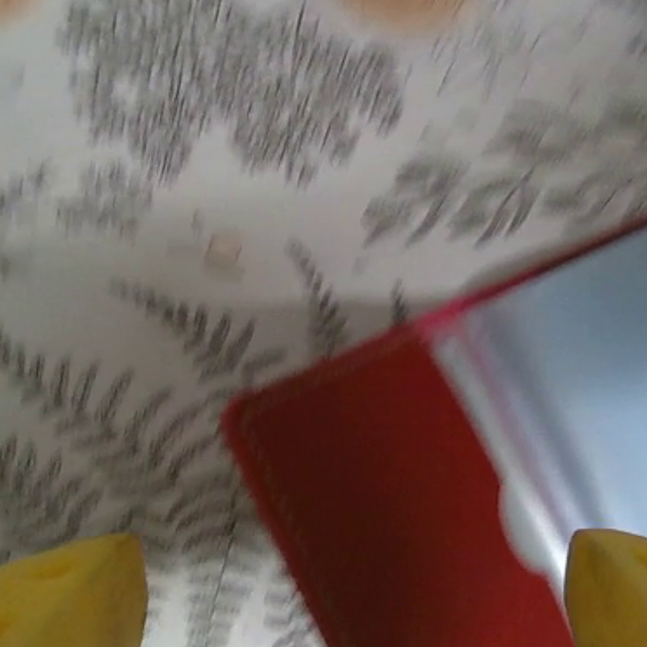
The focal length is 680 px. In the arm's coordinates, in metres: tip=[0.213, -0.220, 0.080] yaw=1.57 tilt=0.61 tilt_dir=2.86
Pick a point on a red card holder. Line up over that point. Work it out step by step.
Red card holder: at (374, 540)
Where the gripper would land: (301, 499)
Gap right in the image ≈ 0.017 m
Gap up in the image ≈ -0.009 m
Image right, in the arm's axes = (cos(yaw), sin(yaw)) = (cos(1.57), sin(1.57)) = (0.001, 1.000)
Image up, in the arm's axes = (-sin(yaw), cos(yaw)) = (-1.000, 0.001)
Move = gap right × image right + gap up × image up = 0.017 × (0.001, 1.000) + (-0.009) × (-1.000, 0.001) = (0.009, 0.017) m
New position = tip + move = (0.213, -0.220) + (0.009, 0.017) = (0.222, -0.203) m
Distance to move = √(0.009² + 0.017²) = 0.019 m
Lined up before moving (within 0.02 m)? 0.019 < 0.02, so yes
